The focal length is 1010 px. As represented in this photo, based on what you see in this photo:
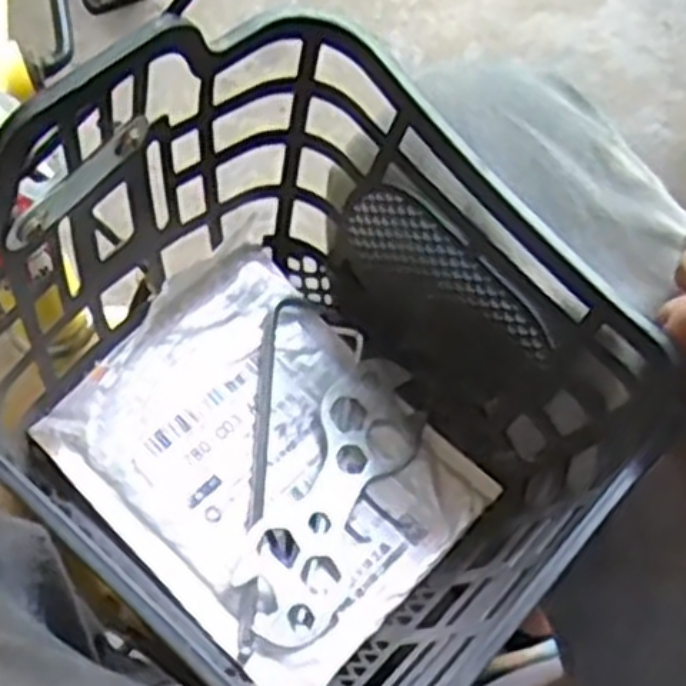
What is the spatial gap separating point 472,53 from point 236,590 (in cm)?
76.1

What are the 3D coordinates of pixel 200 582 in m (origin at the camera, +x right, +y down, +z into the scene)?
(-0.055, 0.093, 0.390)

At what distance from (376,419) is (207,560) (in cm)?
9.4

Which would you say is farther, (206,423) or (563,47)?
(563,47)

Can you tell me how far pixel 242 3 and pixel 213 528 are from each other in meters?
0.74

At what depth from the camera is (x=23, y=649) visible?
1.141 feet

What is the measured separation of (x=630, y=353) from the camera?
34.7 centimetres

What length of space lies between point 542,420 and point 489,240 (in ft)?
0.26

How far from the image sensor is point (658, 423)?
0.35 metres

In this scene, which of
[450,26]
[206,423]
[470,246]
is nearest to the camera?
[470,246]

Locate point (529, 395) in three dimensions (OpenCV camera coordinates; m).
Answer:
(0.073, 0.021, 0.399)

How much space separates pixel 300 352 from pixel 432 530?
0.10 m

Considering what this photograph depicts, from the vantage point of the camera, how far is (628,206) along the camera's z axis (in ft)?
1.28

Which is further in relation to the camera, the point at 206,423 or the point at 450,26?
the point at 450,26

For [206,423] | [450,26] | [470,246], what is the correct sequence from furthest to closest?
1. [450,26]
2. [206,423]
3. [470,246]

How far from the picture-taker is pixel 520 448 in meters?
0.42

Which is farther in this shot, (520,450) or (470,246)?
(520,450)

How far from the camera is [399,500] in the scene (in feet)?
1.38

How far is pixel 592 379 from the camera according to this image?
1.209 ft

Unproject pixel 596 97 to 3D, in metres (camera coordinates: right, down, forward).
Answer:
(0.252, -0.244, 1.011)

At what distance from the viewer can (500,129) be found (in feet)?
1.32

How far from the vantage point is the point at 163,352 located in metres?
0.42

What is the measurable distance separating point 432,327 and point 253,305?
0.262 ft
